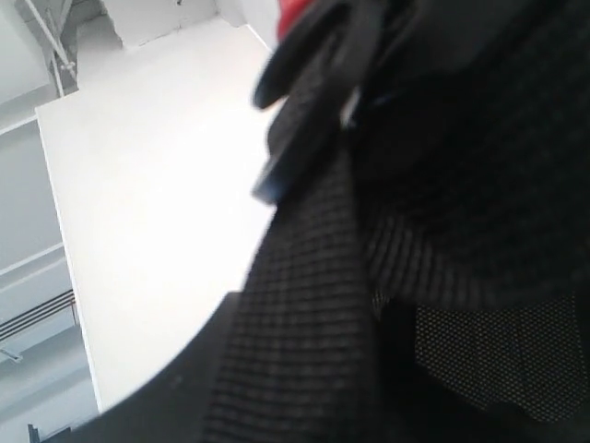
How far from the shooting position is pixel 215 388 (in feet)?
0.24

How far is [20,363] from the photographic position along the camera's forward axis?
284.2 centimetres

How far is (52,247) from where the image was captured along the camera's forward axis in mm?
2380

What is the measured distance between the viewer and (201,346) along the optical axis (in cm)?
8.6

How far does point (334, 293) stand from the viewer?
7.2 cm

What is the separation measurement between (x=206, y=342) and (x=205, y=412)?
2.0 cm

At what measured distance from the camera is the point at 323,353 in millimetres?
70

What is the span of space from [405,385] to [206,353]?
0.116 ft

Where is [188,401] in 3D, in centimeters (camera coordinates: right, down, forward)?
(-1.6, 3.0, 6.9)

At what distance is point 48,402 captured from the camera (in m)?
2.86

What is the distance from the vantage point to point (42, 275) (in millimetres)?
2475

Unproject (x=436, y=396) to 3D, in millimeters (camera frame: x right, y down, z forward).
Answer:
(22, 31, 72)

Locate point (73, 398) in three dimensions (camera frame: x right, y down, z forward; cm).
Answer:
(-136.5, 121.7, 284.4)

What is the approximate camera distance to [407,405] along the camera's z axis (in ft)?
0.23
